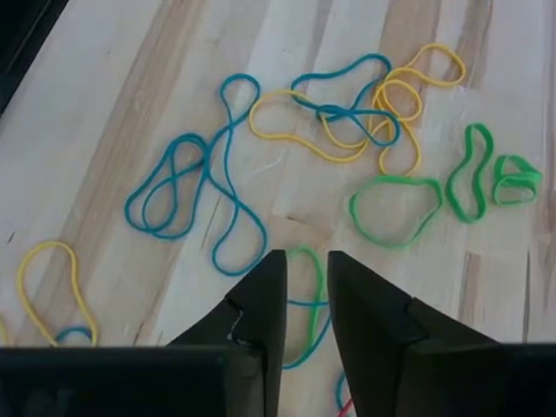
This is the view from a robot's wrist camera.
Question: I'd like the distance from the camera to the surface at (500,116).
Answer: 282 mm

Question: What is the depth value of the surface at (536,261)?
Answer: 251 mm

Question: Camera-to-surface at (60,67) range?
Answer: 258 mm

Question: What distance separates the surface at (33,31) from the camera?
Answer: 263 mm

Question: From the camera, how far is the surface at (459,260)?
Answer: 246 mm

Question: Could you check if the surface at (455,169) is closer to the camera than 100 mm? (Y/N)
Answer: N

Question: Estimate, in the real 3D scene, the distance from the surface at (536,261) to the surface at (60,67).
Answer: 351 mm

